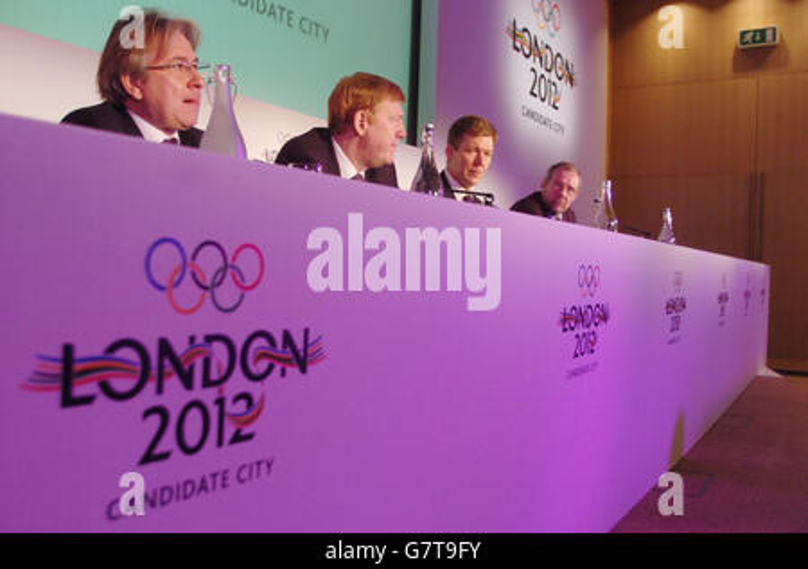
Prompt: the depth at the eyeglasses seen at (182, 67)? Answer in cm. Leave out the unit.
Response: 297.6

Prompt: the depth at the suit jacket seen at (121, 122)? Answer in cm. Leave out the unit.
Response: 296.2

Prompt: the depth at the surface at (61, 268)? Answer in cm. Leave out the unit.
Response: 161.0

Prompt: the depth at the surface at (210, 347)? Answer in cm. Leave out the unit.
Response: 176.6

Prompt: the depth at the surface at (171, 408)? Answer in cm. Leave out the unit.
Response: 171.9

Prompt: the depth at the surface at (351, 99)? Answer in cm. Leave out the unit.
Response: 351.7

